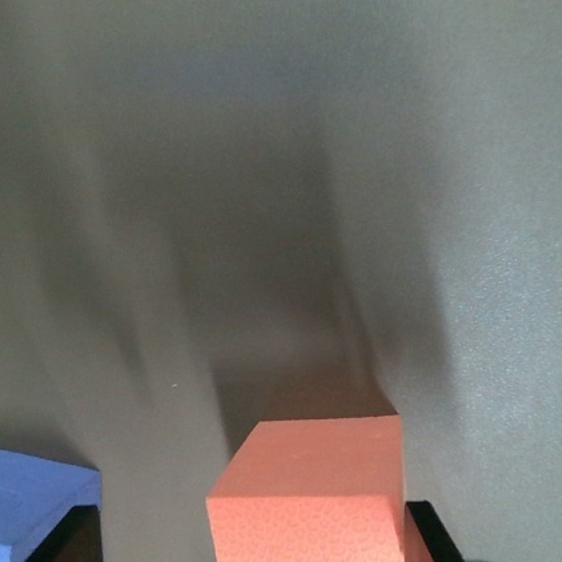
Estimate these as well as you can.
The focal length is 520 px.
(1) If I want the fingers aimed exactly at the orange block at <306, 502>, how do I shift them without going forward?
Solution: right 16 millimetres; up 7 millimetres
